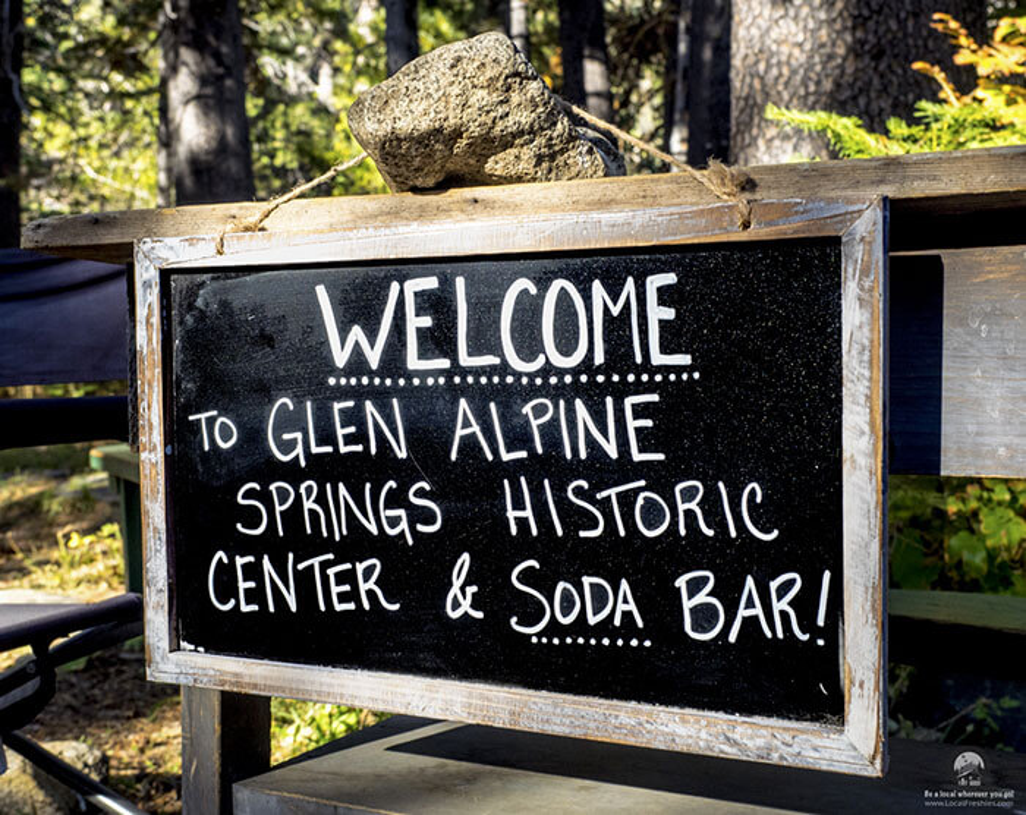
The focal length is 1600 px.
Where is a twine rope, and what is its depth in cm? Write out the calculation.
Pixel: (711, 181)
Edges: (223, 229), (737, 167)
Apparent size = √((737 − 223)² + (229 − 167)²) = 518 px
Real size ≈ 39.2 cm
Distance = focal length × real size ÷ apparent size = 1600 × 39.2 ÷ 518 = 121.1 cm
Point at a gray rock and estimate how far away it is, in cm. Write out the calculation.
Pixel: (475, 123)
Edges: (349, 109), (616, 150)
Apparent size = √((616 − 349)² + (150 − 109)²) = 270 px
Real size ≈ 22.1 cm
Distance = focal length × real size ÷ apparent size = 1600 × 22.1 ÷ 270 = 131.0 cm
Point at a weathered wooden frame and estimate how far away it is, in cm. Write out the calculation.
Pixel: (528, 702)
Edges: (141, 433), (886, 526)
Apparent size = √((886 − 141)² + (526 − 433)²) = 751 px
Real size ≈ 58.1 cm
Distance = focal length × real size ÷ apparent size = 1600 × 58.1 ÷ 751 = 123.8 cm
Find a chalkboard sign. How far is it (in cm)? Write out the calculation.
Pixel: (531, 480)
Edges: (144, 439), (877, 509)
Apparent size = √((877 − 144)² + (509 − 439)²) = 736 px
Real size ≈ 59.2 cm
Distance = focal length × real size ÷ apparent size = 1600 × 59.2 ÷ 736 = 128.7 cm
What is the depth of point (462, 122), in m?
1.306
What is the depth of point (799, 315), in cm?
120.4
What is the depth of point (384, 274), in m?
1.337
